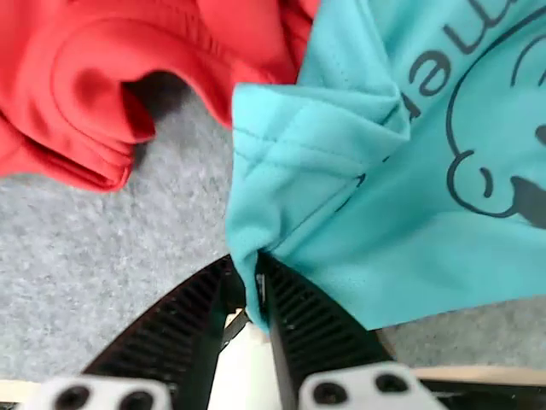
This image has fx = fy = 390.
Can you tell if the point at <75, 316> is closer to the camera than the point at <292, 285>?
No.
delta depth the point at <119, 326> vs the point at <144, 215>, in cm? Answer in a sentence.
The gap is 3.1 centimetres.
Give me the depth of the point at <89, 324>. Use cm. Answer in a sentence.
It's roughly 20.9 centimetres from the lens.
